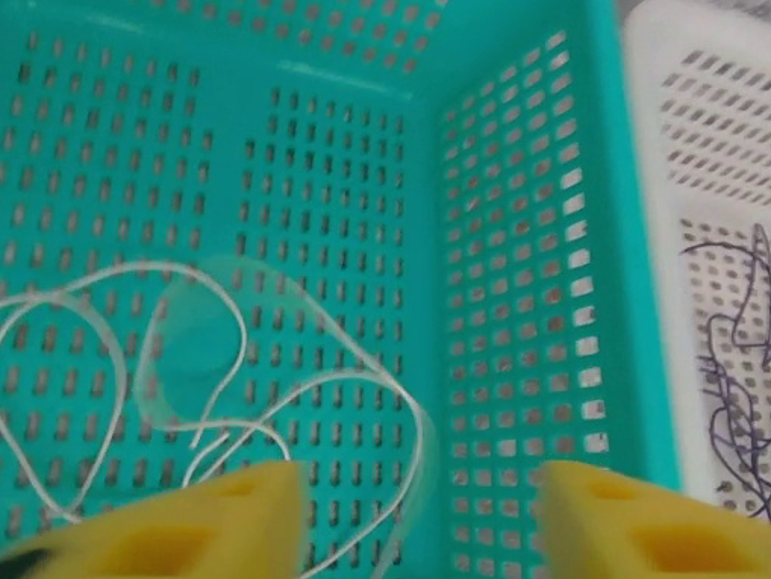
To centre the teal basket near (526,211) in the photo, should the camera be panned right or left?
right

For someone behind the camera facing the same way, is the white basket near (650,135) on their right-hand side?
yes

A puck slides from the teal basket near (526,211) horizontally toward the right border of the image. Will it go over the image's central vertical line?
no

